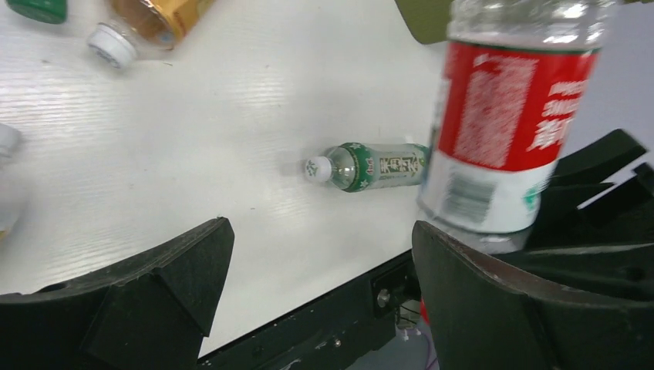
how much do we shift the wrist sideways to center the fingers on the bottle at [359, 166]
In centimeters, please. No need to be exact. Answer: For the bottle at [359, 166]: 4 cm to the right.
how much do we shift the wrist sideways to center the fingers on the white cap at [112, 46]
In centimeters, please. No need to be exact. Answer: For the white cap at [112, 46]: 16 cm to the left.
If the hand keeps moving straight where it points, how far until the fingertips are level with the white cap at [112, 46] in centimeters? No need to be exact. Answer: 16 cm.
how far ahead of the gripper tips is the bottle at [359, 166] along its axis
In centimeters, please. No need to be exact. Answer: 20 cm or so.
